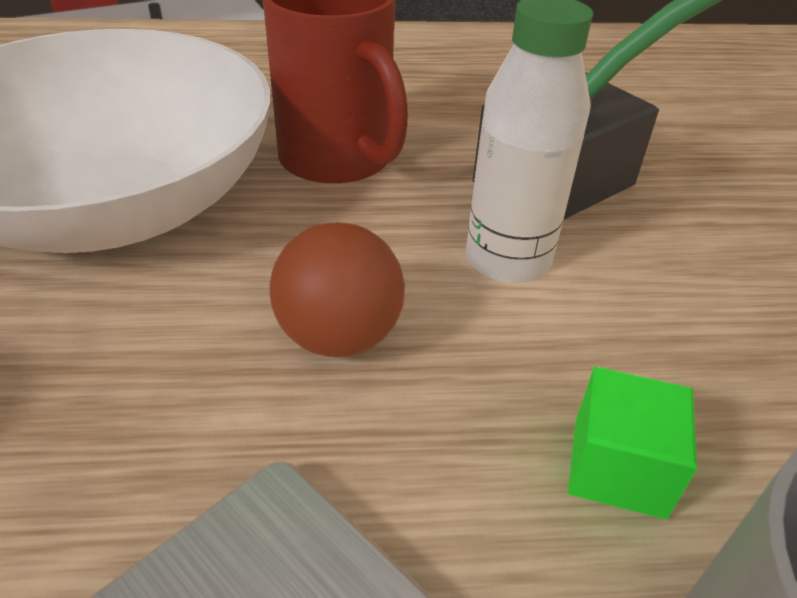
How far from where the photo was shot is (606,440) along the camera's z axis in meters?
0.227

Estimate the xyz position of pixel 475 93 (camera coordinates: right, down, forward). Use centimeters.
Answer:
(5.5, -14.8, 48.8)

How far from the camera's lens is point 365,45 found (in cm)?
34.2

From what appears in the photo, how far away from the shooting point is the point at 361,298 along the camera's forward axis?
0.262 m

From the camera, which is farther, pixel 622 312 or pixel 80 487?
pixel 622 312

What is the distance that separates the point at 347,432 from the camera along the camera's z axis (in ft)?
0.882

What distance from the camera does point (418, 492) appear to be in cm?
25.0

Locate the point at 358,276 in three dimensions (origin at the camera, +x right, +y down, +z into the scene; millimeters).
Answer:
(-15, -9, 261)

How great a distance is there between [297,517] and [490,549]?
6.7cm

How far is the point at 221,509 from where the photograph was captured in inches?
9.03

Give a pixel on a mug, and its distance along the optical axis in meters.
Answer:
(335, 87), 0.357 meters

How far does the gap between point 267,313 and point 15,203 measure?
0.529ft

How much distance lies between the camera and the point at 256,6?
1317mm

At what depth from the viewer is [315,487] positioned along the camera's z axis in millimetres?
238

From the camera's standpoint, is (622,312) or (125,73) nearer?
(622,312)

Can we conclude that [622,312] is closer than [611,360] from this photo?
No

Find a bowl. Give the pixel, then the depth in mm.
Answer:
[120, 135], 414 mm

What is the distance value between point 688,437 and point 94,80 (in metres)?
0.383
